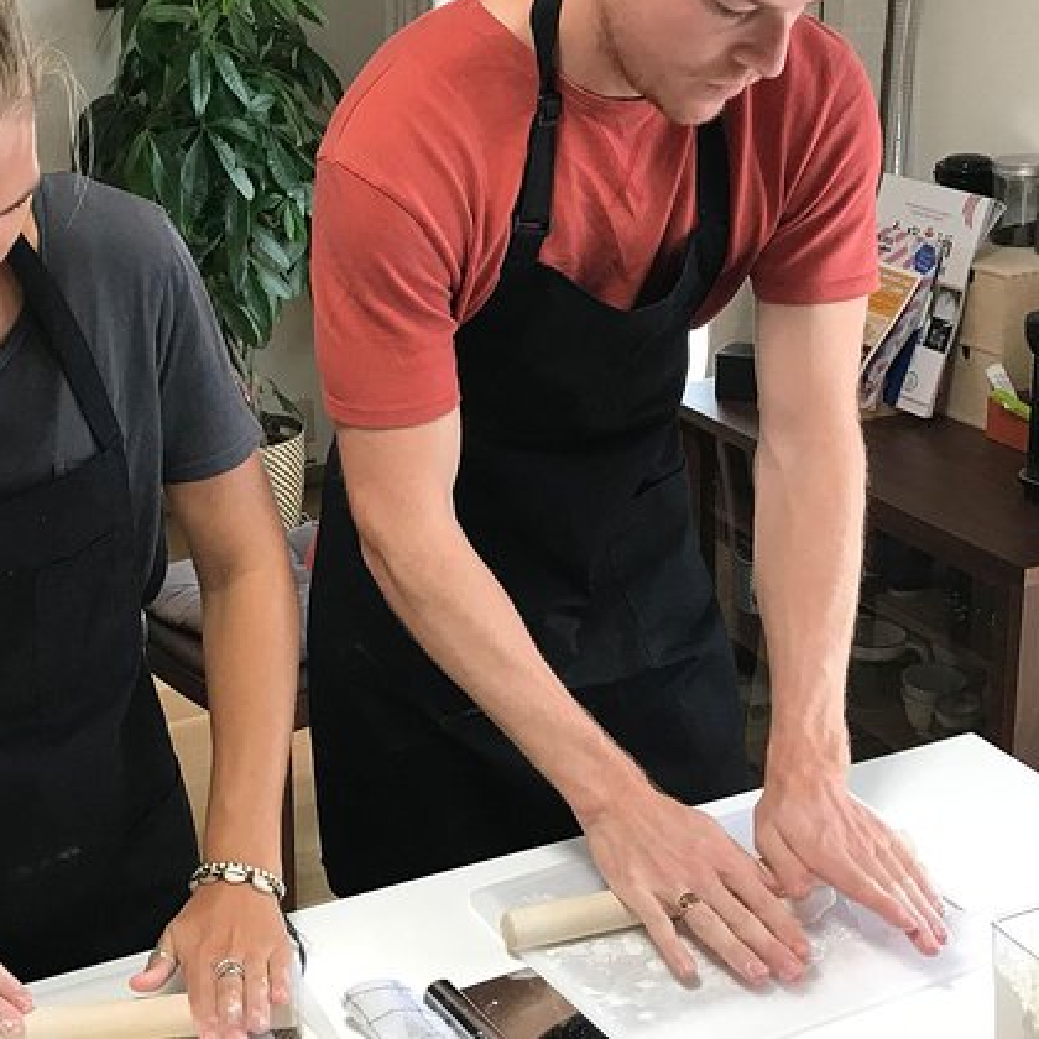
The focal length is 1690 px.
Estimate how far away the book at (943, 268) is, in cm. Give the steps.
Edge pixels: (944, 186), (890, 410)
Actual size ≈ 33.1 cm
Size in the image = √((944 − 890)² + (410 − 186)²) = 230 px
Depth = focal length × actual size ÷ size in the image = 1690 × 33.1 ÷ 230 = 243.2 cm
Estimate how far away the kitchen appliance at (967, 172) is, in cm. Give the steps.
Edge pixels: (932, 168), (995, 179)
Actual size ≈ 9.2 cm
Size in the image = √((995 − 932)² + (179 − 168)²) = 64 px
Depth = focal length × actual size ÷ size in the image = 1690 × 9.2 ÷ 64 = 242.9 cm
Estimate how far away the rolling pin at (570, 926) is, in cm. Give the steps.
Edge pixels: (502, 934), (626, 906)
Actual size ≈ 8.8 cm
Size in the image = √((626 − 502)² + (934 − 906)²) = 127 px
Depth = focal length × actual size ÷ size in the image = 1690 × 8.8 ÷ 127 = 117.1 cm
